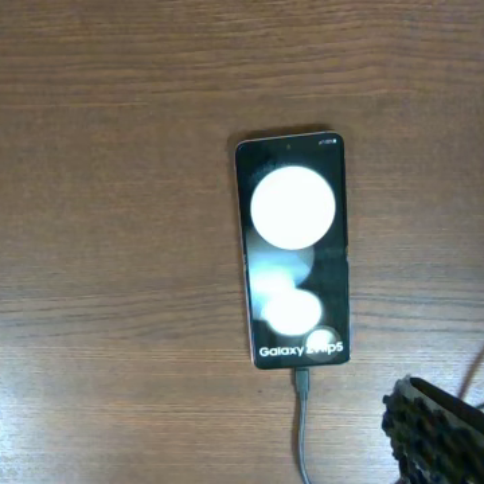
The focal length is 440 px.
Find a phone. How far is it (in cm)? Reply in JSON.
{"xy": [292, 196], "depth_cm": 29.3}
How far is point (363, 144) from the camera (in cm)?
29.0
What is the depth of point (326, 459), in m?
0.34
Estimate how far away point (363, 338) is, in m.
0.32
